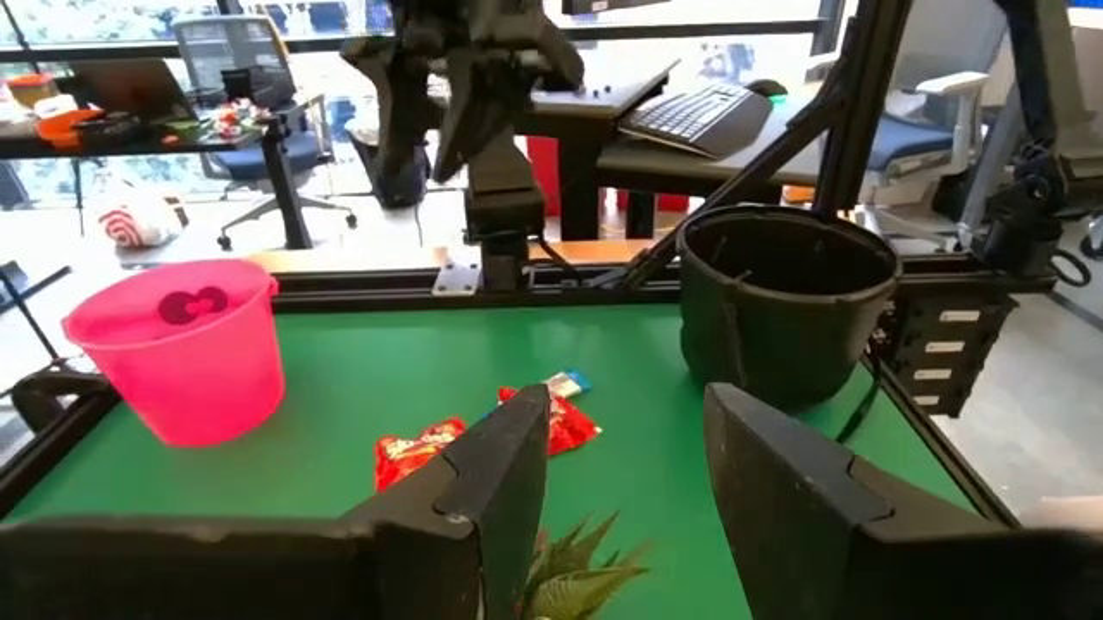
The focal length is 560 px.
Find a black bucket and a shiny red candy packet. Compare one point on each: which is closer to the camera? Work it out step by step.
Black bucket: pixel (790, 276), depth ≈ 54.9 cm
Shiny red candy packet: pixel (404, 455), depth ≈ 43.1 cm
Comparison: 43.1 < 54.9
Answer: shiny red candy packet
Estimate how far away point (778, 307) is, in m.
0.40
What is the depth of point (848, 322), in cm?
40.8
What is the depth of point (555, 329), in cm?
60.7
